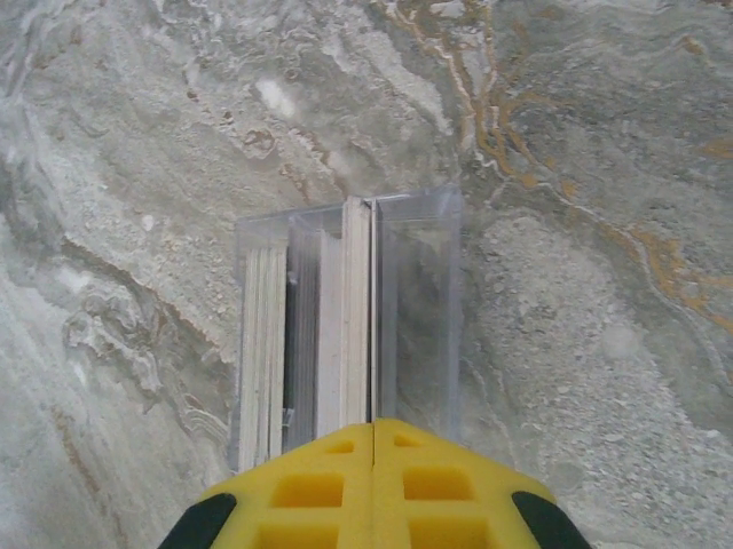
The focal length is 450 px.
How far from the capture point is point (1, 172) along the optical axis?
35.8cm

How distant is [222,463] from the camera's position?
24.0 cm

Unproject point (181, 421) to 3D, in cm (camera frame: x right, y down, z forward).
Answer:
(-10.7, 8.4, 25.5)

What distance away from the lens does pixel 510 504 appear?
6.0 centimetres

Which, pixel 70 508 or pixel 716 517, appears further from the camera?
pixel 70 508

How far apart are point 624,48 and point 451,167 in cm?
7.7

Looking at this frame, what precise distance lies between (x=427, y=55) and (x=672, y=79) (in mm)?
98

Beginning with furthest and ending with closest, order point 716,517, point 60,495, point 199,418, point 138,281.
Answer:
point 60,495
point 138,281
point 199,418
point 716,517

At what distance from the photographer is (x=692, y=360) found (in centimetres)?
15.2

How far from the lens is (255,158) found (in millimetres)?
242

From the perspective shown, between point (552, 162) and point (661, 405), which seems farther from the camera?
point (552, 162)

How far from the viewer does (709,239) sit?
0.499 ft

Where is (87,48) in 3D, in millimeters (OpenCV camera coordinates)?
(-201, -163, 317)

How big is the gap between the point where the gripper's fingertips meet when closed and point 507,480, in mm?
34

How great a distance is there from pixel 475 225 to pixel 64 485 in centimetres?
31.8

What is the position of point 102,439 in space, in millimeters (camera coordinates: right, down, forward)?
(-171, 106, 284)

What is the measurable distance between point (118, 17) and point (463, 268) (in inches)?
11.71

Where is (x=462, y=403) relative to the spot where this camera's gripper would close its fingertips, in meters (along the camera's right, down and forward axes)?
(0.038, 0.018, 0.092)

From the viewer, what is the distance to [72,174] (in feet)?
1.035

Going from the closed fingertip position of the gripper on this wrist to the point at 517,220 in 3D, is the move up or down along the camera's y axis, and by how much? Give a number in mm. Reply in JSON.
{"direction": "up", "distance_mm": 58}

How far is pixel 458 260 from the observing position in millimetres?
190

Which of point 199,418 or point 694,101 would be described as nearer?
point 694,101

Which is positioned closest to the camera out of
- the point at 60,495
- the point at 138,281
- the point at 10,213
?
the point at 138,281

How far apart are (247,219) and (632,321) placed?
185 mm

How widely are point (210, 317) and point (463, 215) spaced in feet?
0.493

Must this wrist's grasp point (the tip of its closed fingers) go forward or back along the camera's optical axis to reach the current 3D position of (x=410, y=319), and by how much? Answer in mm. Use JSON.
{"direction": "forward", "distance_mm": 102}

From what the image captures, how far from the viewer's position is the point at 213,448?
0.243 metres
